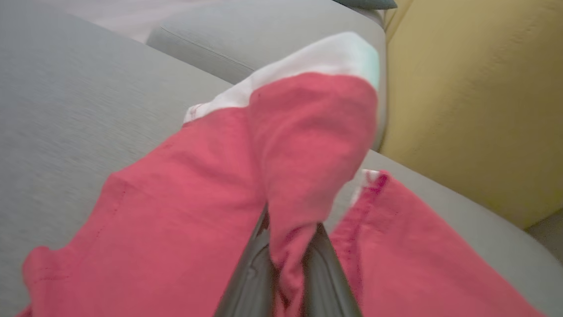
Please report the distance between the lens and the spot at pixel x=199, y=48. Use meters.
0.509 m
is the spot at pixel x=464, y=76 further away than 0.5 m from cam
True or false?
False
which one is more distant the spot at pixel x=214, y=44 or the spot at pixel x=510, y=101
The spot at pixel x=214, y=44
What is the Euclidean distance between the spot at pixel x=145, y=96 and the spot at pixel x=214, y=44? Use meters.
0.301 m
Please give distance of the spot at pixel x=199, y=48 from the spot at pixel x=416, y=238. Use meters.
0.510 m
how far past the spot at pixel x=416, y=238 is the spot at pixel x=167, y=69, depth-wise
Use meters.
0.155 m
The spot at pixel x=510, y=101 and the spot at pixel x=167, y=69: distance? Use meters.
0.471 m
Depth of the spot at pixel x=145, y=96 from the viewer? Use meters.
0.262 m
